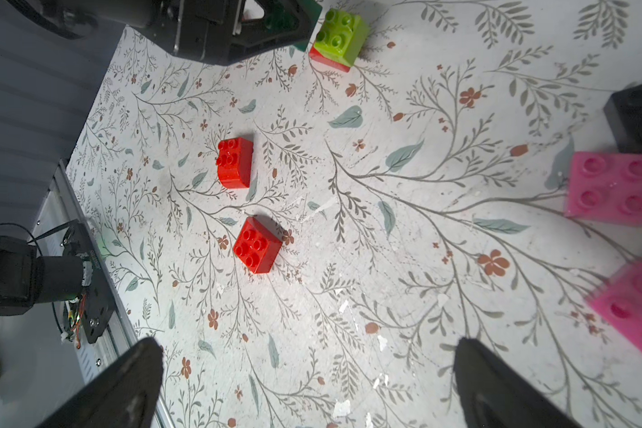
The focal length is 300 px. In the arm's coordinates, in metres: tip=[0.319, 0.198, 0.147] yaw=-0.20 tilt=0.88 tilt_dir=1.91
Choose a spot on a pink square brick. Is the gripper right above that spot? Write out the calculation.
Pink square brick: at (611, 181)
Going straight down, the gripper lands at: (420, 310)
Gap right in the picture: about 0.103 m
Gap up in the picture: about 0.065 m
Picture right, in the arm's axes = (cos(yaw), sin(yaw)) = (cos(-0.20), sin(-0.20)) = (0.980, -0.199)
Picture up, in the arm's axes = (-sin(yaw), cos(yaw)) = (0.199, 0.980)
Move = gap right * picture right + gap up * picture up = 0.103 * (0.980, -0.199) + 0.065 * (0.199, 0.980) = (0.114, 0.043) m
Target = tip + move = (0.319, 0.198) + (0.114, 0.043) = (0.433, 0.241) m
Length of the move = sqrt(0.114^2 + 0.043^2) = 0.122 m
Lined up (within 0.02 m)? 0.122 >= 0.02, so no
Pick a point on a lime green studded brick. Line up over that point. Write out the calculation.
Lime green studded brick: at (344, 31)
Going straight down, the gripper lands at: (420, 310)
Gap right in the picture: about -0.032 m
Gap up in the picture: about 0.194 m
Picture right, in the arm's axes = (cos(yaw), sin(yaw)) = (cos(-0.20), sin(-0.20)) = (0.980, -0.199)
Picture up, in the arm's axes = (-sin(yaw), cos(yaw)) = (0.199, 0.980)
Move = gap right * picture right + gap up * picture up = -0.032 * (0.980, -0.199) + 0.194 * (0.199, 0.980) = (0.007, 0.196) m
Target = tip + move = (0.319, 0.198) + (0.007, 0.196) = (0.326, 0.394) m
Length of the move = sqrt(0.007^2 + 0.196^2) = 0.196 m
Lined up to begin with (within 0.02 m)? 0.196 >= 0.02, so no
